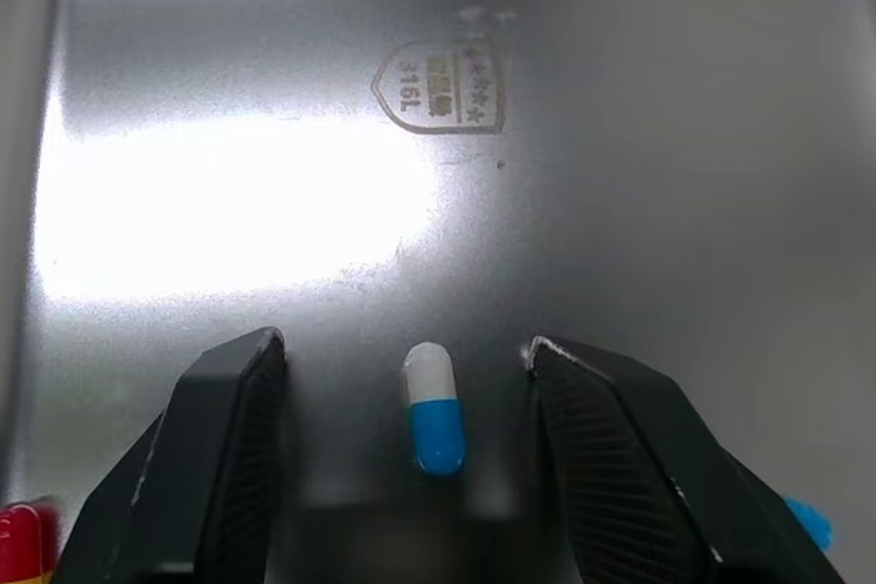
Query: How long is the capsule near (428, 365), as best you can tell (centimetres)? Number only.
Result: 2.2
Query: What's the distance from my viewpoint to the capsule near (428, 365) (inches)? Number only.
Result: 4.3
